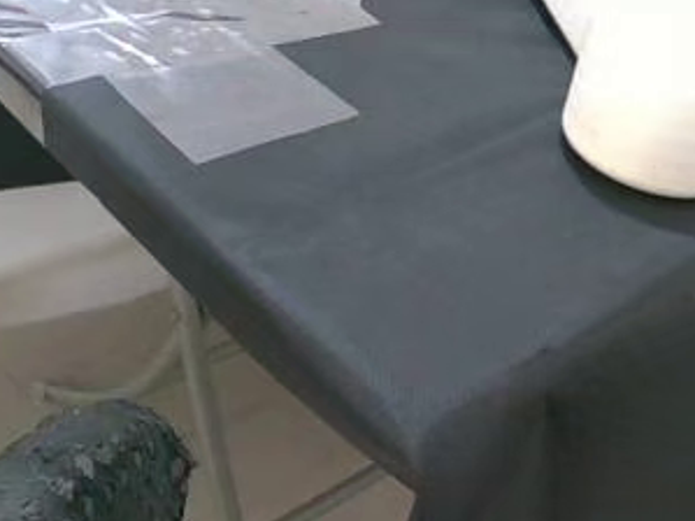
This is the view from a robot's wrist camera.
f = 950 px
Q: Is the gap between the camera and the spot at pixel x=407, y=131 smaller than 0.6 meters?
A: Yes.
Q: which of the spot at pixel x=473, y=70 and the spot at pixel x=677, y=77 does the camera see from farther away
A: The spot at pixel x=473, y=70.
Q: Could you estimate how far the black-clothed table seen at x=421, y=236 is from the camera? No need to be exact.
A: Approx. 0.23 meters.
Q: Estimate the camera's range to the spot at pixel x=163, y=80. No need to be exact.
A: Approx. 0.27 meters.
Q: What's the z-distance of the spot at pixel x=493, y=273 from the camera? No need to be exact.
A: Approx. 0.23 meters.
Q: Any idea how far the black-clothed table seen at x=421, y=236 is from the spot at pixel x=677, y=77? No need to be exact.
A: Approx. 0.08 meters.
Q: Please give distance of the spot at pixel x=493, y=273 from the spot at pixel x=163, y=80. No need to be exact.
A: Approx. 0.11 meters.
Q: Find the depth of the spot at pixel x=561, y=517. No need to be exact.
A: Approx. 0.21 meters.
